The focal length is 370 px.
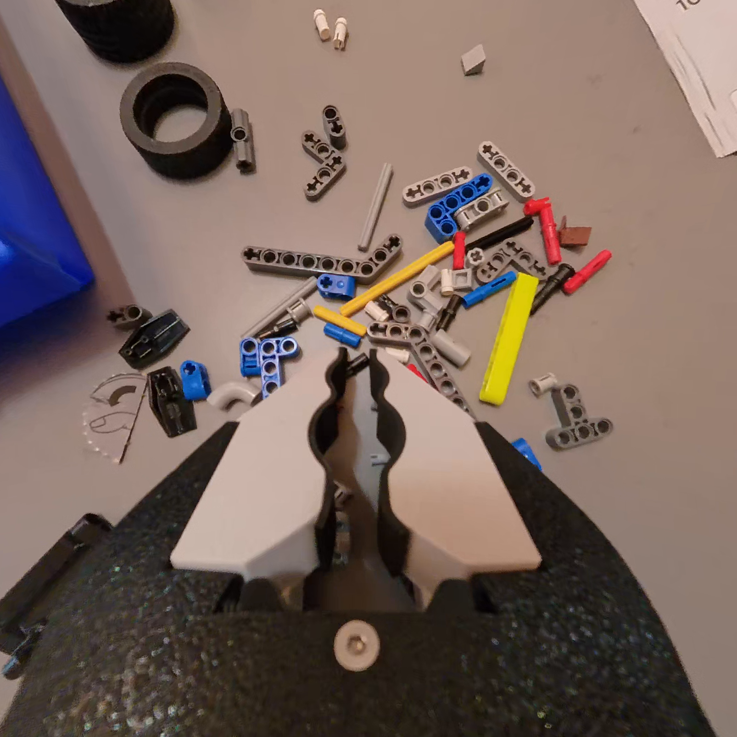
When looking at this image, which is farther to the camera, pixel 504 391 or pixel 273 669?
pixel 504 391

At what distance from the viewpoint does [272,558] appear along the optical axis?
6.3 centimetres

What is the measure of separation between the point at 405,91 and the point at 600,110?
8.7 centimetres

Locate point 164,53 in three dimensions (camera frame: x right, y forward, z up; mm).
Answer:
(-93, 177, 142)

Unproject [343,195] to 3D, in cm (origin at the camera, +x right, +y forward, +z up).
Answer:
(-1.1, 16.7, 7.4)

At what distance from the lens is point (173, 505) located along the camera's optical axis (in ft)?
0.23

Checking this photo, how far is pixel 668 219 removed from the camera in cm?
16.8

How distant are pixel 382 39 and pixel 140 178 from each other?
0.13 meters

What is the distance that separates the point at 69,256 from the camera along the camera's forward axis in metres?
0.14

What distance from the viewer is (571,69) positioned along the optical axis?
17.9cm

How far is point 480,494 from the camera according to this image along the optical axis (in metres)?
0.08

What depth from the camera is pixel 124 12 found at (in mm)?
159

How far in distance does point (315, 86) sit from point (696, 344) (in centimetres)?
20.0

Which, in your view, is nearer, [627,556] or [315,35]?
[627,556]

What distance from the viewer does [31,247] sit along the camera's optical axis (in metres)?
0.11

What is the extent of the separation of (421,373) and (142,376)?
0.12 m

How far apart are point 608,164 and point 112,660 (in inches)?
8.97

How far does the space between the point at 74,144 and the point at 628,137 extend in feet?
0.81

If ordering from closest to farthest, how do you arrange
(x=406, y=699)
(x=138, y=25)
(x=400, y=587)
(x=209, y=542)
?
(x=406, y=699)
(x=209, y=542)
(x=400, y=587)
(x=138, y=25)

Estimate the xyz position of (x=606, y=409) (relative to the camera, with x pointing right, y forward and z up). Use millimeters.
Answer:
(98, 153, -18)

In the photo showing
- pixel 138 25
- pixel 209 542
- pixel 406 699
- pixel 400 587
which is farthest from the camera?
pixel 138 25

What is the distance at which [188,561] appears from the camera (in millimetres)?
61

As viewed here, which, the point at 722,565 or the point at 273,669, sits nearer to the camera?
the point at 273,669
